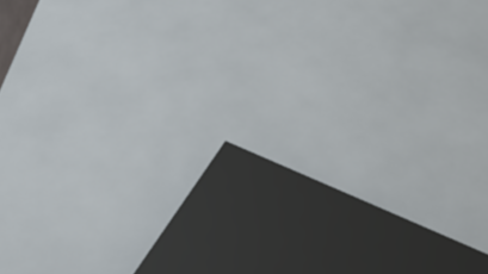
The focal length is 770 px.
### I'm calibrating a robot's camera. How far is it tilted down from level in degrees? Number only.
54

